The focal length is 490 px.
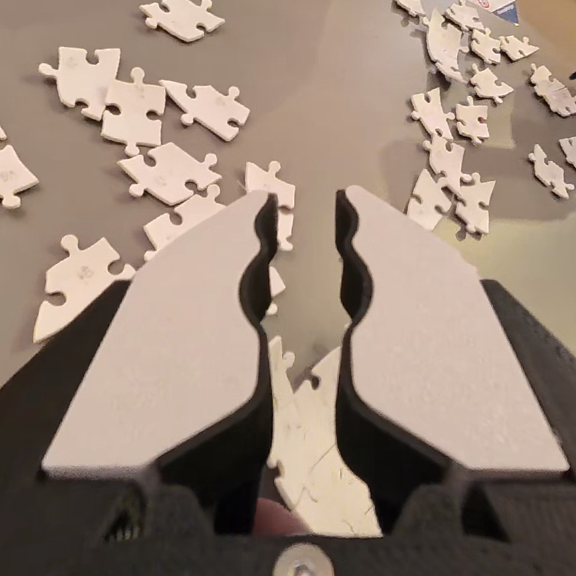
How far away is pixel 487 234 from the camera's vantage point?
0.281 meters

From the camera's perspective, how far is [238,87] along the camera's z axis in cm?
24.2

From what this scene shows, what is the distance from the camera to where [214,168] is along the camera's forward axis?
221 millimetres

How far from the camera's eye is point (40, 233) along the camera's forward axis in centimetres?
18.2

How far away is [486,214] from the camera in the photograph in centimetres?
28.2

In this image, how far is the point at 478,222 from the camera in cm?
27.7

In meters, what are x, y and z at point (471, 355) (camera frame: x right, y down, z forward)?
(0.029, 0.010, 0.079)

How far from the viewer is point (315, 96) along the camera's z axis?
0.262 m

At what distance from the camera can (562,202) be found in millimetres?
322

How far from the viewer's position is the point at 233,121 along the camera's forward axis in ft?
0.766

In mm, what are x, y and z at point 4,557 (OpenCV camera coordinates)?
(-31, 29, 59)
